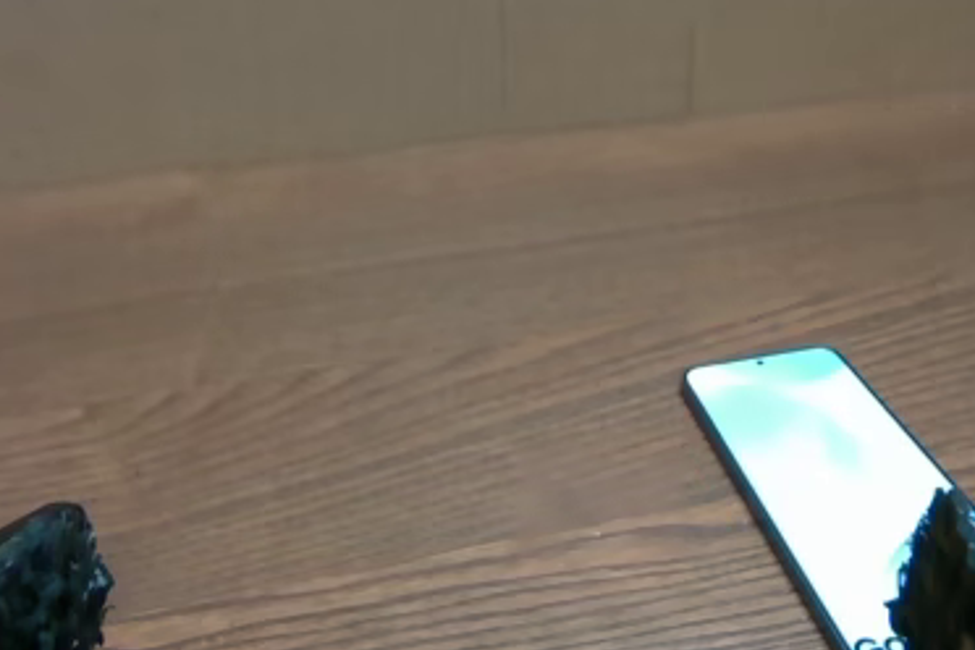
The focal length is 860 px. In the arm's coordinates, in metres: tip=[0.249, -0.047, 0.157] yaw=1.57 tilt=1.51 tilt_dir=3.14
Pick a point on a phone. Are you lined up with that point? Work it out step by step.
Phone: at (816, 465)
Where the gripper would land if it went straight down: below the image
Gap right in the image ≈ 0.114 m
Gap up in the image ≈ 0.174 m
Image right, in the arm's axes = (cos(yaw), sin(yaw)) = (cos(1.57), sin(1.57)) = (0.001, 1.000)
Image up, in the arm's axes = (-sin(yaw), cos(yaw)) = (-1.000, 0.001)
Move = gap right × image right + gap up × image up = 0.114 × (0.001, 1.000) + 0.174 × (-1.000, 0.001) = (-0.174, 0.114) m
Goal = tip + move = (0.249, -0.047) + (-0.174, 0.114) = (0.075, 0.067) m
Length of the move = √((-0.174)² + 0.114²) = 0.208 m
Lined up (within 0.02 m)? 0.208 ≥ 0.02, so no
